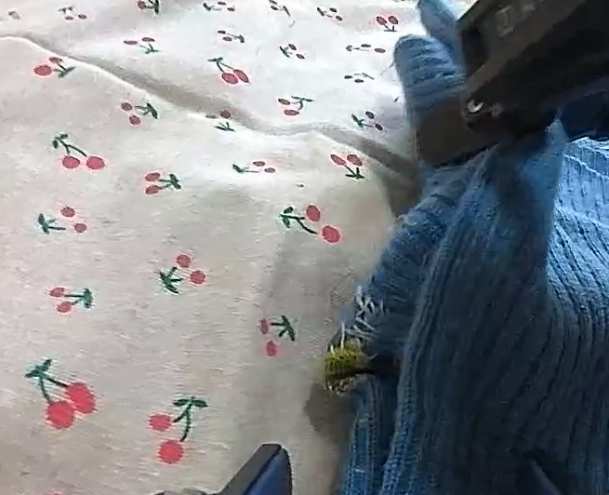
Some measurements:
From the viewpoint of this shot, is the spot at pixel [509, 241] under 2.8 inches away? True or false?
False
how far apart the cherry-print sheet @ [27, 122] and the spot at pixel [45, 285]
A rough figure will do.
About 3 inches
